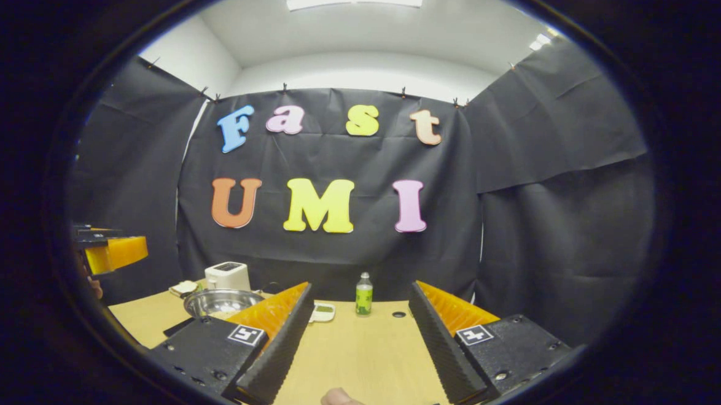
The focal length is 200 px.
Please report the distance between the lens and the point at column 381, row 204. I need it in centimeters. 102.3 centimeters or so.
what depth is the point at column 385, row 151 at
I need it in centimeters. Looks like 108.2 centimeters.
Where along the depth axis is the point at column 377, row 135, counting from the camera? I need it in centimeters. It's roughly 110.5 centimeters from the lens.
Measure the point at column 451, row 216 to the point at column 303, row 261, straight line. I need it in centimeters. ~83.9 centimeters
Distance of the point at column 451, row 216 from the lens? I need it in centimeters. It's about 101.2 centimeters away.
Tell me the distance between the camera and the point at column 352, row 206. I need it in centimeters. I'd estimate 102.3 centimeters.
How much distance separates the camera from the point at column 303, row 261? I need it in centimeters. About 93.6 centimeters.
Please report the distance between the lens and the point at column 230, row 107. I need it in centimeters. I'd say 101.3 centimeters.
